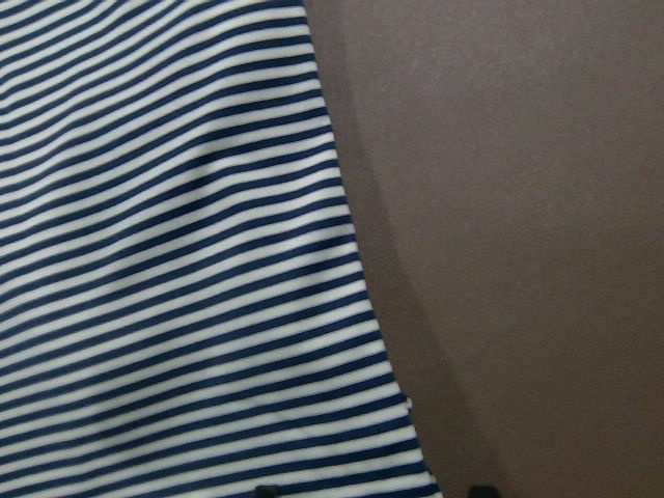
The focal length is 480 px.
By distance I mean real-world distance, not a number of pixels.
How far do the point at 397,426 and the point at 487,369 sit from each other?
33 millimetres

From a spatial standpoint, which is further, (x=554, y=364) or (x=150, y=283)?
(x=150, y=283)

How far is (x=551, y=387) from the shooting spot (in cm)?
14.5

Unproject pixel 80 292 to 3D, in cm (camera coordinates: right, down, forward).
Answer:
(-9.2, 1.6, 17.4)

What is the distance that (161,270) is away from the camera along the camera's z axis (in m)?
0.17

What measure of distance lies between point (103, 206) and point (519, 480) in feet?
0.55

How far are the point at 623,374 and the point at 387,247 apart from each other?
7.9 centimetres

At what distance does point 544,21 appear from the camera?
6.05 inches

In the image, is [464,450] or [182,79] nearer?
[464,450]

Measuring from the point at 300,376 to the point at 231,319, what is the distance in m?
0.03

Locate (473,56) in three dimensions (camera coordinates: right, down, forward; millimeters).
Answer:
(46, -62, 157)

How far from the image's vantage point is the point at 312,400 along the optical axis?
150mm

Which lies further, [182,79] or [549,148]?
[182,79]

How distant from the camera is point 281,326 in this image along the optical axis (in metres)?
0.15

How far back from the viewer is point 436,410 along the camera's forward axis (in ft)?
0.49

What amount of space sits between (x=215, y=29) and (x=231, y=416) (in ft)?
0.44

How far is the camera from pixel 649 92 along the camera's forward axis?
0.15 m

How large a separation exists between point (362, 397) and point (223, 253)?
0.07 m

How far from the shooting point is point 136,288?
0.17m

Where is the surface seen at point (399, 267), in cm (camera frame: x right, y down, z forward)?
(2.2, 0.6, 15.6)

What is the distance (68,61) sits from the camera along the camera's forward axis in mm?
189
